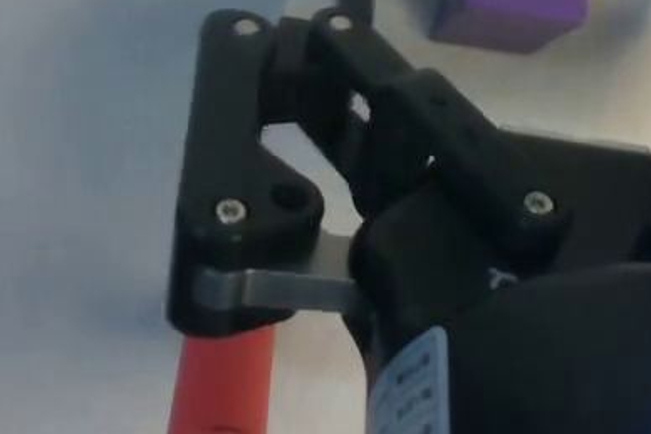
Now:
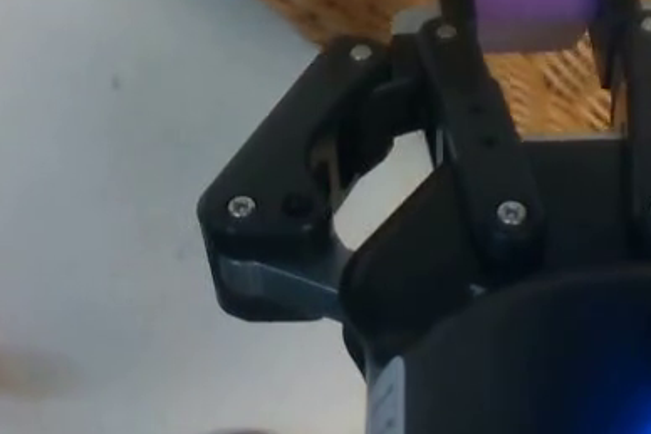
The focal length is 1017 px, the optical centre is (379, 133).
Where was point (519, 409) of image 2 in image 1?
on the gripper
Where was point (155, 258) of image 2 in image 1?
hidden
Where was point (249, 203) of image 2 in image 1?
moved
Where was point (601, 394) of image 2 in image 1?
on the gripper
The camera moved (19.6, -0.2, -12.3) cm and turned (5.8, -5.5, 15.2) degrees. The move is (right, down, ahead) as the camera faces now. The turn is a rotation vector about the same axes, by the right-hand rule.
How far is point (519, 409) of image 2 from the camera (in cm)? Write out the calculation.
Match in image 1: it moves with the camera, so can't triangulate
Depth by eye ≈ 10.6 cm
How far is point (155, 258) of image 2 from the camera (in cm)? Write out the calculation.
Match in image 1: hidden, so can't triangulate
Depth by eye ≈ 43.8 cm
